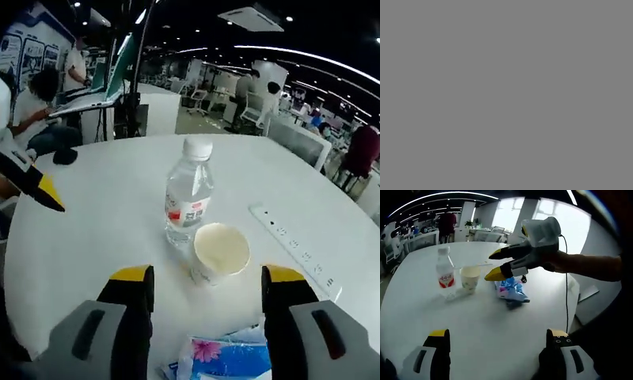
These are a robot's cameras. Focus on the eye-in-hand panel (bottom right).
Question: Checking: how far is the point at x=434, y=288 from my camera right now?
Answer: About 25.8 cm.

Question: What's the range from the camera to the point at x=482, y=289?
Answer: About 32.5 cm.

Question: what is distance of the blue snack packet at pixel x=512, y=291 to the camera
Answer: About 29.6 cm.

Question: For my depth test, please say which of the point at x=433, y=279 and the white round table at pixel x=478, y=320 is the farther object.
Answer: The point at x=433, y=279.

Question: The paper cup at pixel x=470, y=278 further away than the point at x=475, y=339? Yes or no?
Answer: Yes.

Question: What is the distance between the camera and the point at x=468, y=354?
Answer: About 14.9 cm.

Question: Say the depth of the point at x=563, y=348.
Answer: About 5.3 cm.

